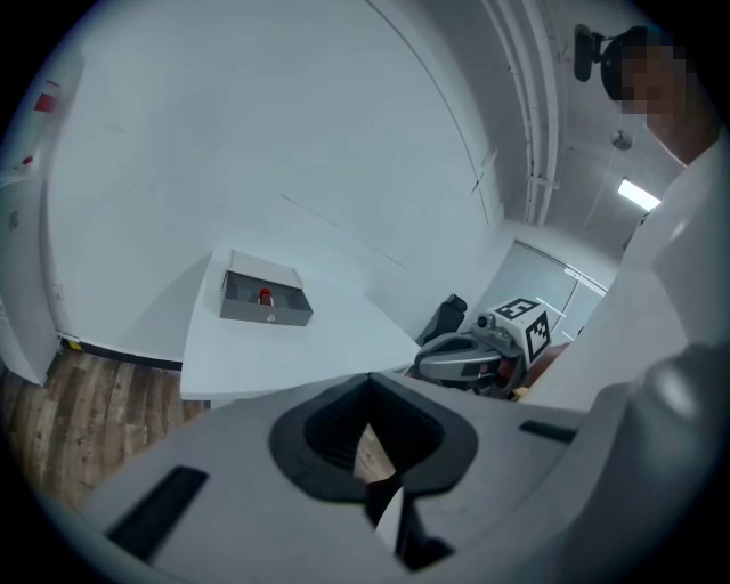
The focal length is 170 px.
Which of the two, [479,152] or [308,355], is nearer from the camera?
[308,355]

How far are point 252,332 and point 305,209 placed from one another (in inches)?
20.50

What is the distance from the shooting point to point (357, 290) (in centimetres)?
105.3

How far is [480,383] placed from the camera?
198mm

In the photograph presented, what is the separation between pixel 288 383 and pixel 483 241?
7.615ft

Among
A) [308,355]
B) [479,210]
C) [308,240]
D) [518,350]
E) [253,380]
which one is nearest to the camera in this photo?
[518,350]

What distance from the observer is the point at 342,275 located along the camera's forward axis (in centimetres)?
93.0

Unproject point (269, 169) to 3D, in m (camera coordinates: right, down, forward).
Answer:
(-0.337, -0.424, 0.477)

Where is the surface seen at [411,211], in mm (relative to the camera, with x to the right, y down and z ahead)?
(266, -476, 956)

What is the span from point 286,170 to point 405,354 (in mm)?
829

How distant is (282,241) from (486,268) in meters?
2.49

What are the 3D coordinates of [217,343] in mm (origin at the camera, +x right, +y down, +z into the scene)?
(-263, 94, 240)

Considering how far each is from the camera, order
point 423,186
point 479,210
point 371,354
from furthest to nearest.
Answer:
1. point 479,210
2. point 423,186
3. point 371,354

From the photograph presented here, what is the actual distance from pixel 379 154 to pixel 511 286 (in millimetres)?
2283

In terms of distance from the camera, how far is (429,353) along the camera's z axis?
0.21m

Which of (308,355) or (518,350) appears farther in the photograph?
(308,355)

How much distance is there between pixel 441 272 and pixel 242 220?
1575 millimetres

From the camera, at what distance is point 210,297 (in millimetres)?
315

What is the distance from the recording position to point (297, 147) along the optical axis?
48.3cm

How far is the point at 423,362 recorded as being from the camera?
0.19 m

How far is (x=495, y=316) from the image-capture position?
0.696ft

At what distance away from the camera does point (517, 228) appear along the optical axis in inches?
74.14
